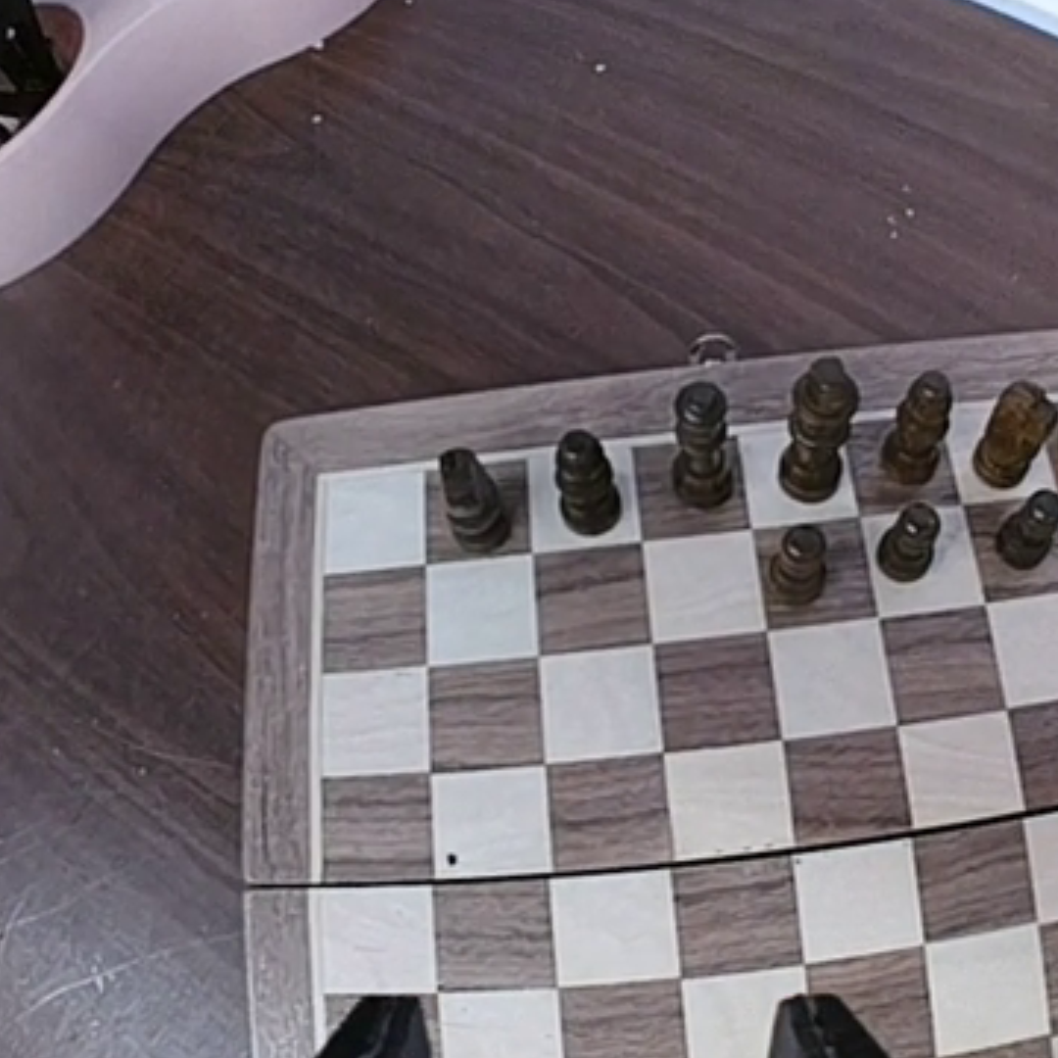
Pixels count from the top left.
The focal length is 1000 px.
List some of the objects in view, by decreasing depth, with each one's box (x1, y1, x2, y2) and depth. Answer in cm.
1. dark brown chess piece: [673, 382, 735, 508], 26.6 cm
2. dark brown chess piece: [438, 450, 511, 553], 26.2 cm
3. dark brown chess piece: [555, 429, 623, 535], 25.7 cm
4. dark brown chess piece: [876, 503, 940, 585], 25.1 cm
5. dark brown chess piece: [882, 370, 952, 485], 24.7 cm
6. dark brown chess piece: [767, 523, 829, 605], 24.3 cm
7. dark brown chess piece: [973, 379, 1058, 488], 24.1 cm
8. dark brown chess piece: [779, 356, 861, 503], 23.1 cm

